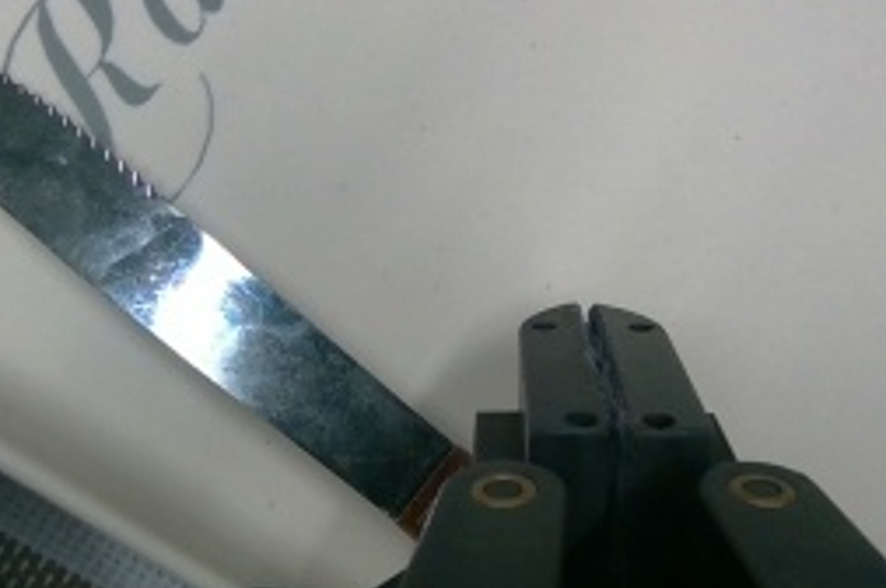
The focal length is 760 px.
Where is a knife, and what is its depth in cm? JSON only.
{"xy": [75, 197], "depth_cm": 10.7}
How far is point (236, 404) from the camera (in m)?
0.107
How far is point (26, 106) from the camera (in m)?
0.107
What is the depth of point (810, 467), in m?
0.115
